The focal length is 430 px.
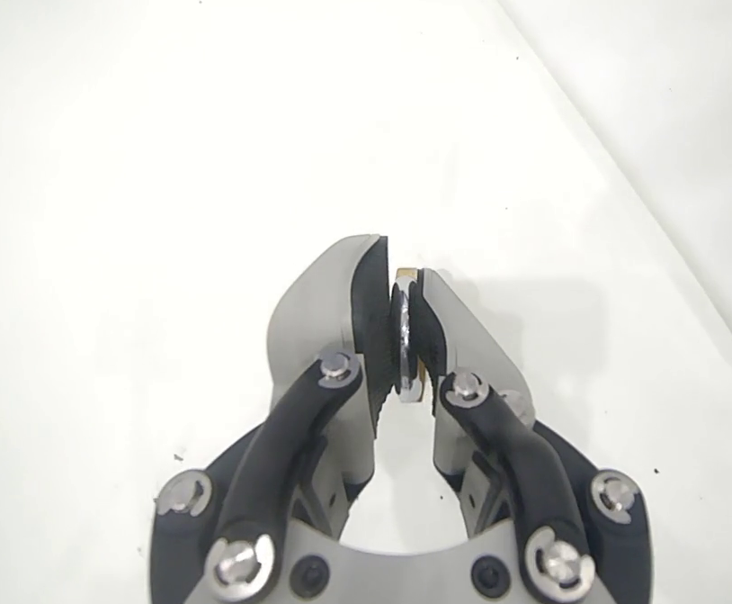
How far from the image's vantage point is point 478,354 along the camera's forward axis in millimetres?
101

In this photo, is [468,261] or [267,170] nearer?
[468,261]

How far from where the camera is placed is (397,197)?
180 mm

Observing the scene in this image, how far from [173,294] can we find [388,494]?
135 millimetres

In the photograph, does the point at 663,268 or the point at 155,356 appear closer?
the point at 663,268

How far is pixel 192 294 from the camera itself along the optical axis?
0.21 metres

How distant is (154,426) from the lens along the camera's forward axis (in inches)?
8.40

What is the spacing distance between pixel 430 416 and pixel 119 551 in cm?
16.9

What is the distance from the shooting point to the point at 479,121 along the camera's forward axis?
6.68 inches

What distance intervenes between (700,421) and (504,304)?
8.4cm

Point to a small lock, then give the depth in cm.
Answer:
(407,345), 11.9 cm

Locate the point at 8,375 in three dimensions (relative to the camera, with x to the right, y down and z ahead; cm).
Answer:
(-19.2, 4.0, 24.2)

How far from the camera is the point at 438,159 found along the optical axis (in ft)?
0.57

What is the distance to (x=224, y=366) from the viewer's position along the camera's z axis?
0.666 feet

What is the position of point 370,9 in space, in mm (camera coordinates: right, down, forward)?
(1, -131, 185)

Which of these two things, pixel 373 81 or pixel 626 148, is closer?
pixel 626 148

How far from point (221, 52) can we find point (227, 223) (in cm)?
8.5

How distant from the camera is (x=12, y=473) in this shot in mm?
239
